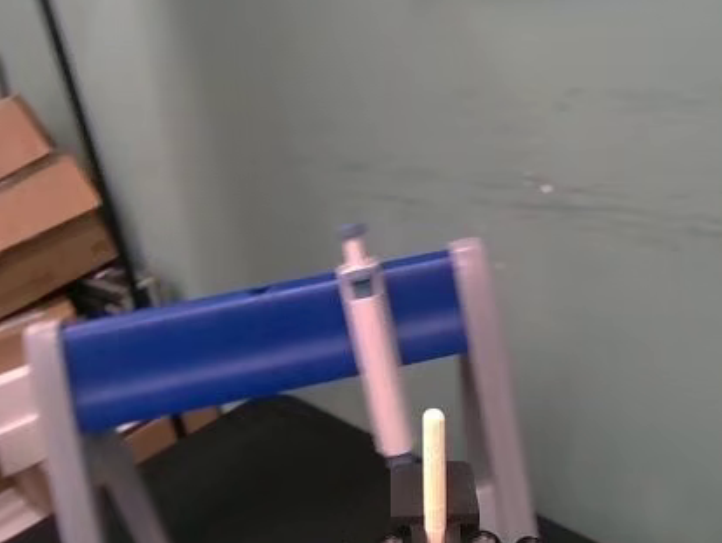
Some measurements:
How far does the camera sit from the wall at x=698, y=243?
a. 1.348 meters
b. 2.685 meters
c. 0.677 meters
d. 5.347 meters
c. 0.677 meters
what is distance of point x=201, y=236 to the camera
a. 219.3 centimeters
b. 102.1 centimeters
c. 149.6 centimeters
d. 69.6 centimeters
c. 149.6 centimeters
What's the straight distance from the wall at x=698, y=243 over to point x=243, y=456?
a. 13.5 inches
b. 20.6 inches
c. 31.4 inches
b. 20.6 inches
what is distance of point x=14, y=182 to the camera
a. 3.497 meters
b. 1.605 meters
b. 1.605 meters
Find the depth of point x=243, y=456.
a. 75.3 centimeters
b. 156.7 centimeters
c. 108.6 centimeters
a. 75.3 centimeters
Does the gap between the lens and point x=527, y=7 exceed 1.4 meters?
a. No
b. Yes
a. No
